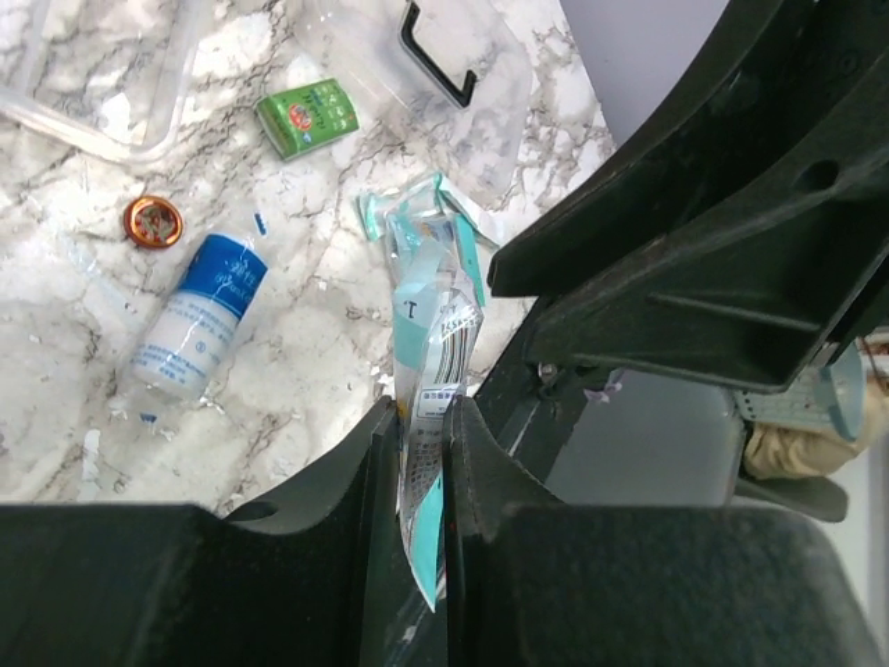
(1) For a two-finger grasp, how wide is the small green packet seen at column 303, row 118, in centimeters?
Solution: 3.4 centimeters
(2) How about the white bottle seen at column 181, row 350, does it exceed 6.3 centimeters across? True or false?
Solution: false
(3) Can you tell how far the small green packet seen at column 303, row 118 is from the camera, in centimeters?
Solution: 31.5 centimeters
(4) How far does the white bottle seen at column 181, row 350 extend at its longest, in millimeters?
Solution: 126 millimeters
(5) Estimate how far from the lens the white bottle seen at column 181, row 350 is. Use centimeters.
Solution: 24.3 centimeters
